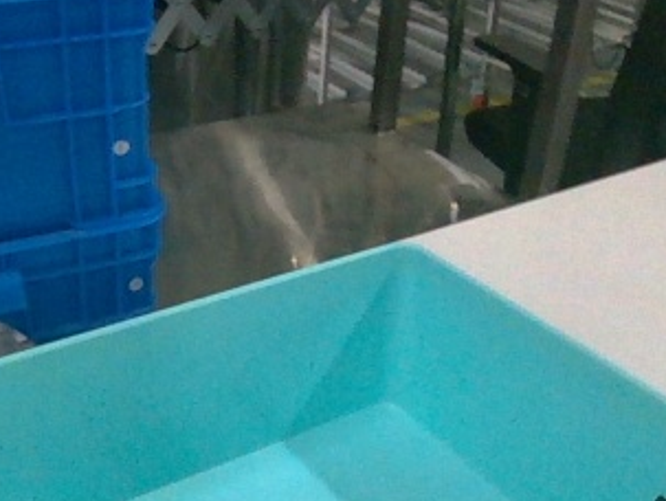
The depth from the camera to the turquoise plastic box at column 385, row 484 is 45.7 cm.
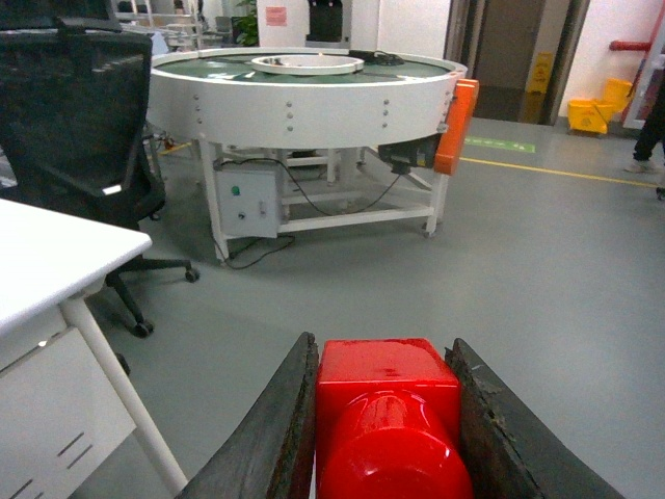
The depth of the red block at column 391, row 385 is 8.5 cm.
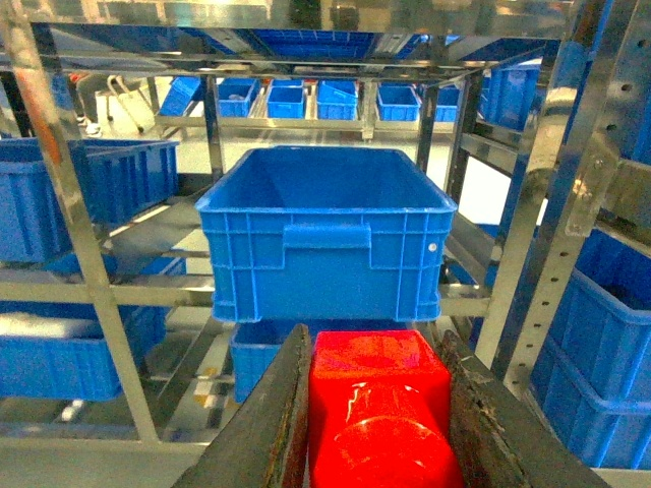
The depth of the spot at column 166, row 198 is 124.6 cm.
